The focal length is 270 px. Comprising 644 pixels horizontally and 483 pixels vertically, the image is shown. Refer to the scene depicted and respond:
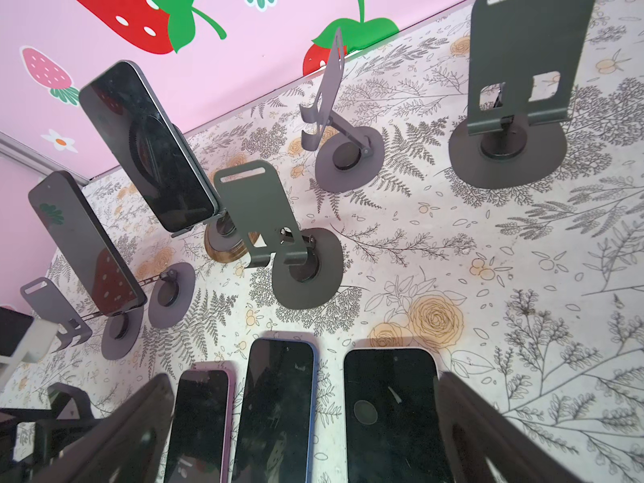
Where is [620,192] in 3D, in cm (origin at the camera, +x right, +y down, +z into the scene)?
(20.8, -3.3, 20.4)

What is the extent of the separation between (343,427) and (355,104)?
1.066 feet

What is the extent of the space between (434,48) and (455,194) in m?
0.188

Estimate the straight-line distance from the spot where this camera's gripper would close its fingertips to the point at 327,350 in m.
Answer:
0.156

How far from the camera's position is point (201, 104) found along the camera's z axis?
48.3cm

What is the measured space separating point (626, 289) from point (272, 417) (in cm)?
26.4

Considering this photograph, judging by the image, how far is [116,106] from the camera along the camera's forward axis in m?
0.234

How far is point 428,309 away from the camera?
0.737 ft

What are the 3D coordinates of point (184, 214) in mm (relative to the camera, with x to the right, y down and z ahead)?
(-148, -27, 281)

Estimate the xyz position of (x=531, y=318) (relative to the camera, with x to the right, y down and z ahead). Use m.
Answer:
(0.143, 0.050, 0.197)

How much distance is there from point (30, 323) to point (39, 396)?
0.303 metres

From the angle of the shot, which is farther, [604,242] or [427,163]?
[427,163]

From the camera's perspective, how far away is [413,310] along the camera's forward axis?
0.229 m

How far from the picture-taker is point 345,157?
0.310 m

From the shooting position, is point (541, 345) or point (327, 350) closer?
point (541, 345)

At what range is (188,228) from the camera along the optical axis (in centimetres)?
28.8

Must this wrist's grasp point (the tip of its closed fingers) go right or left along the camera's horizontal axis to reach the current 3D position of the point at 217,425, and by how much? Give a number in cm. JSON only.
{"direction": "left", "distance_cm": 9.0}

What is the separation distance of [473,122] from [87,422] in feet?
1.261

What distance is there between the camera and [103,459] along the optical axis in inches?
2.41

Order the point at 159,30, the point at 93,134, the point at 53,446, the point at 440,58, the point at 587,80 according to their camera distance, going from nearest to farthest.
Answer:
the point at 53,446 < the point at 587,80 < the point at 440,58 < the point at 159,30 < the point at 93,134

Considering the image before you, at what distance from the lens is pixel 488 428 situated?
0.073 m

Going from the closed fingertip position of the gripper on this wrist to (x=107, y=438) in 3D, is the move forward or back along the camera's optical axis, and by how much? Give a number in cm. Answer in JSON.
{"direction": "back", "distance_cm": 3.2}

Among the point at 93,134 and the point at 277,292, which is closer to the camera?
the point at 277,292

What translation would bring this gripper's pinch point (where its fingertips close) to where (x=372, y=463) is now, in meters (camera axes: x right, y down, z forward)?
(0.043, 0.098, 0.102)

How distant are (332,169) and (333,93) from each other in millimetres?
104

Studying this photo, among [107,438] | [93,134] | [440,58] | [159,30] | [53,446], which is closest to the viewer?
[107,438]

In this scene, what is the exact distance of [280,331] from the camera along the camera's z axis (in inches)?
10.64
